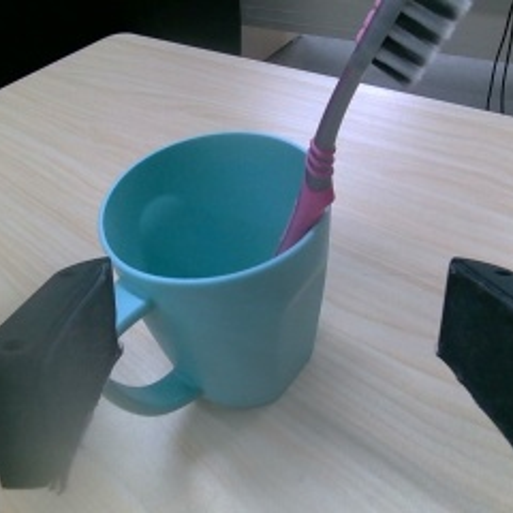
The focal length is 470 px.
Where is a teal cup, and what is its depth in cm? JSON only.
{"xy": [225, 300], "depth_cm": 14.9}
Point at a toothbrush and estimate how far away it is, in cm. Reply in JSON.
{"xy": [407, 26], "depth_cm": 10.6}
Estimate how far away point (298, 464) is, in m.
0.197
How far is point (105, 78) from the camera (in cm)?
51.3
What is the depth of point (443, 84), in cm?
147.2
